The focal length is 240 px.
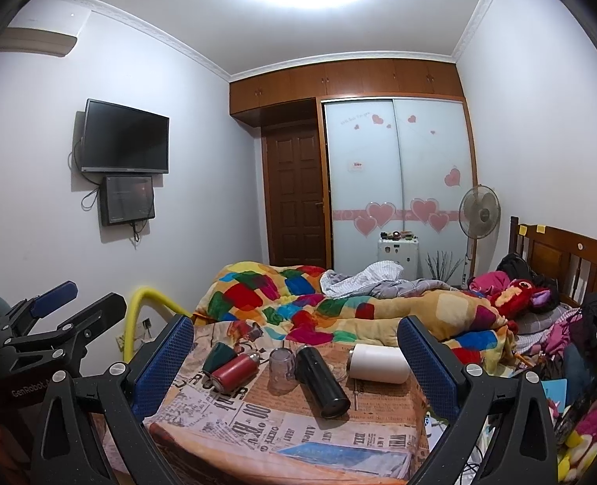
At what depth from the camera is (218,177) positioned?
7.716 feet

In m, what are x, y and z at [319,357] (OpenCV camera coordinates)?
(0.050, 0.266, 0.520)

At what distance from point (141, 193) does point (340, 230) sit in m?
1.819

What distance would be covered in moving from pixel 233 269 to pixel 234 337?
534mm

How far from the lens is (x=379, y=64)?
1.931m

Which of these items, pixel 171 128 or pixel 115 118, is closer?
pixel 115 118

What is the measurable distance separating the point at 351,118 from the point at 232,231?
1.747m

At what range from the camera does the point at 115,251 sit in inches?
46.80

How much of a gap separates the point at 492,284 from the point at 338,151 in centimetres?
182.3

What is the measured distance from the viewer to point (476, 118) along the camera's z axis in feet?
5.357

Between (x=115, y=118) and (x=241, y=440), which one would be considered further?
(x=115, y=118)

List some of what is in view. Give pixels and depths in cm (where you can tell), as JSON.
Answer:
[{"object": "dark green cup", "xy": [218, 355], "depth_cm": 53.9}, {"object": "table", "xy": [284, 434], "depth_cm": 35.8}, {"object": "red bottle", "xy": [234, 371], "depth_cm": 50.0}, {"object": "clear glass", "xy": [281, 364]}, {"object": "white cup", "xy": [379, 362], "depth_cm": 45.4}, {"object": "black flask", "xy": [320, 376], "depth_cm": 45.2}]

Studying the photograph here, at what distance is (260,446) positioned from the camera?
0.328 m

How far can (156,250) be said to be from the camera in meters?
1.542

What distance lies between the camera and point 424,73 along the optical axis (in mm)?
1816

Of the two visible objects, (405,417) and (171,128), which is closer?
(405,417)

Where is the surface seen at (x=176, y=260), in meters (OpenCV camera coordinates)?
(-0.961, 0.136, 1.750)

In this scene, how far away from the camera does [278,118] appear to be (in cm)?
280.5
